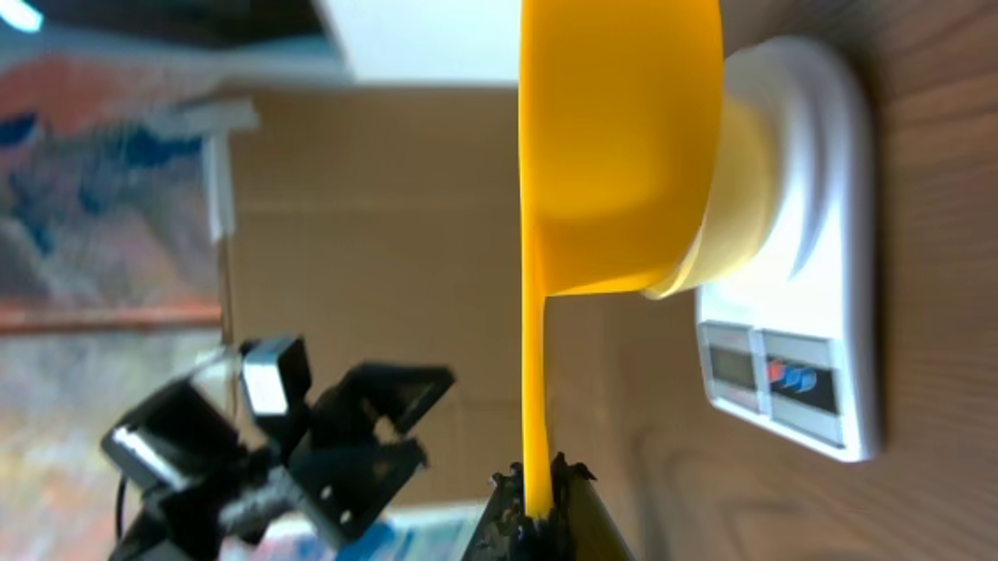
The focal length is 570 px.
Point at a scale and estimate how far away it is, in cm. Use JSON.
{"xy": [785, 314], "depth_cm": 30.8}
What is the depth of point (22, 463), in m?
1.015
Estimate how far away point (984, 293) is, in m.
0.217
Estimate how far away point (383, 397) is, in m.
0.450
